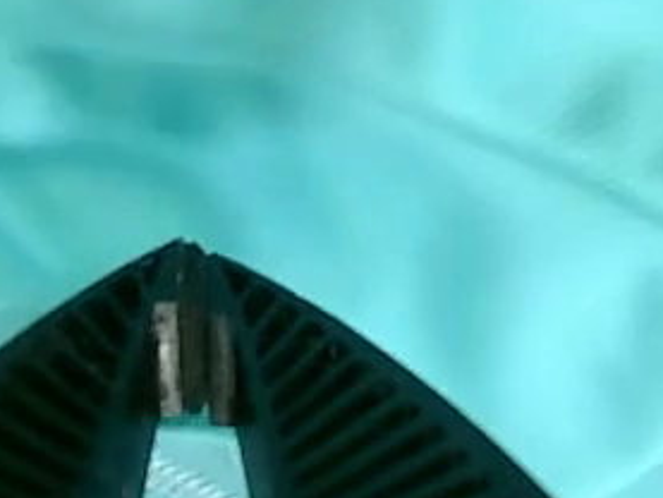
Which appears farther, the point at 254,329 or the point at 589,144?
the point at 589,144

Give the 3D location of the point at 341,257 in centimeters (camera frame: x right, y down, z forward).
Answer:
(0.1, 0.1, 15.4)

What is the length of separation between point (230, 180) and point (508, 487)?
0.219ft

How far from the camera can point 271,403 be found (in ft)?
0.34

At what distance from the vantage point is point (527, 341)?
16.1 centimetres

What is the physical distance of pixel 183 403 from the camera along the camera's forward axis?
120 mm

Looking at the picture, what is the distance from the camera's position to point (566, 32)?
0.14 metres

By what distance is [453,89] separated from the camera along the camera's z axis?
144 mm

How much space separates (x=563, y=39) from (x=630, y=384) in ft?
0.18

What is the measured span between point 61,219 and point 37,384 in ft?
0.15

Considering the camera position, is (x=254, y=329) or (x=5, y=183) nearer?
(x=254, y=329)

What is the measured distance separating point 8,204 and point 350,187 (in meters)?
0.05

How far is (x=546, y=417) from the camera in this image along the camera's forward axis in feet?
0.55

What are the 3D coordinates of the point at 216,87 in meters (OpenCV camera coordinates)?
(-0.015, -0.021, 0.143)

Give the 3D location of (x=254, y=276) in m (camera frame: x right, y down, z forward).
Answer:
(-0.009, 0.003, 0.124)

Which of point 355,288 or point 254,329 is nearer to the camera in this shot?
point 254,329

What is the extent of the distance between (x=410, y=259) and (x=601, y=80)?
3.6cm

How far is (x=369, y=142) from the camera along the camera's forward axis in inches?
5.80

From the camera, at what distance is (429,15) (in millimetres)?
138

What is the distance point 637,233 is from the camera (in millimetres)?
156

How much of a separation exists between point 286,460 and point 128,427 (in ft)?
0.06
